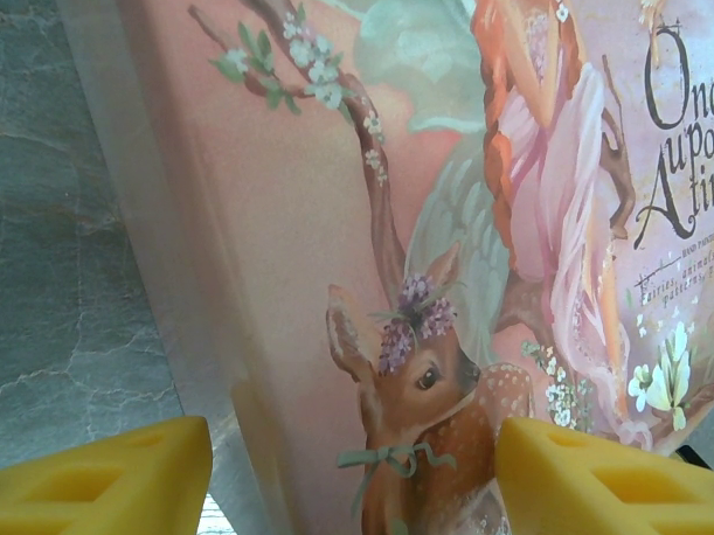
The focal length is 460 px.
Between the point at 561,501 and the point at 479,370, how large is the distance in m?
0.026

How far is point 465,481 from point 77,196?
4.63 inches

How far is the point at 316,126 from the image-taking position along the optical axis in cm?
6.6

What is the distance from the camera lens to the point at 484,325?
0.288 feet

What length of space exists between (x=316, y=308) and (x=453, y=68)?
0.160 ft

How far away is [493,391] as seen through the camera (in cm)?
9.0

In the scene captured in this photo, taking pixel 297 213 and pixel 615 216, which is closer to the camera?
pixel 297 213

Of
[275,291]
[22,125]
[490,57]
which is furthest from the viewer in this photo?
[22,125]

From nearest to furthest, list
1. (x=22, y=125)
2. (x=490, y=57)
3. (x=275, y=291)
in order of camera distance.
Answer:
1. (x=275, y=291)
2. (x=490, y=57)
3. (x=22, y=125)

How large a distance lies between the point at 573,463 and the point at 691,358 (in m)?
0.104

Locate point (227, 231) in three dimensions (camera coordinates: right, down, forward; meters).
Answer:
(-0.017, -0.005, 0.060)

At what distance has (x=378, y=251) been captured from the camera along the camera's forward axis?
0.073 m

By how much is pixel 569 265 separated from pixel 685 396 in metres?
0.078

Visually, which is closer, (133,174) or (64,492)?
(64,492)

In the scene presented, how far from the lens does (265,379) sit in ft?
0.213

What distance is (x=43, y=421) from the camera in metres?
0.119

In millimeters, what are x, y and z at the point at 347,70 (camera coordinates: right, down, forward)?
(-1, -29, 69)

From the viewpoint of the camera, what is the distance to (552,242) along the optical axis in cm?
10.0

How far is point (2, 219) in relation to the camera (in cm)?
11.2

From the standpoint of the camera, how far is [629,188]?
11.9 centimetres

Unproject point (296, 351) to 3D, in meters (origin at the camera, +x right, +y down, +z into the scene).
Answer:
(-0.009, 0.012, 0.066)

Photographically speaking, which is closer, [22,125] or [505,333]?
[505,333]
